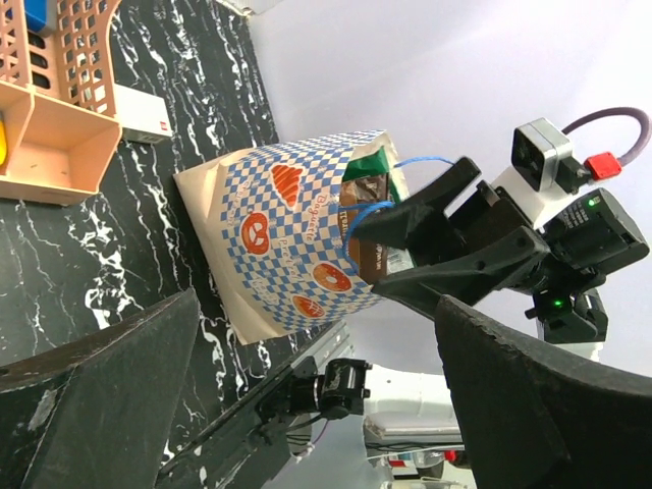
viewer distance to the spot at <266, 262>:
18.6 in
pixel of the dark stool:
Dark stool not visible
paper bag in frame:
1
